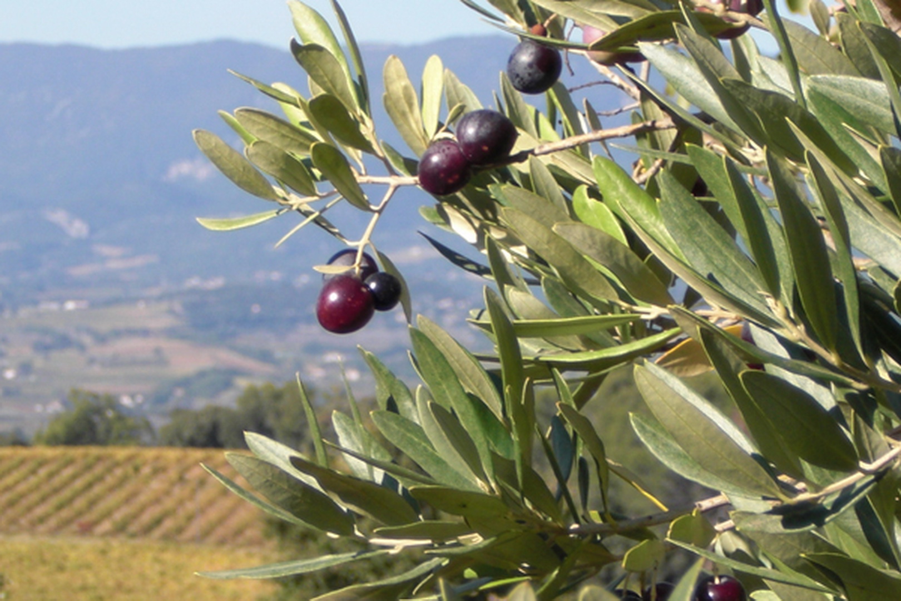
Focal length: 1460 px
distance from camera to the thin twig at column 592, row 137:
43 centimetres.
camera depth of the dark purple olive at column 485, row 136:
46 centimetres.
Euclidean distance the thin twig at column 592, row 137 to the dark purple olive at column 485, row 136:
4 centimetres.
distance between the olive cluster at column 466, row 151 and point column 677, row 353:
9 centimetres.
the olive cluster at column 466, row 151 depth from viewpoint:
46 centimetres.
front-most of point column 677, row 353, point column 870, row 490:
Point column 870, row 490.
measured depth of point column 604, row 294:
41 centimetres.
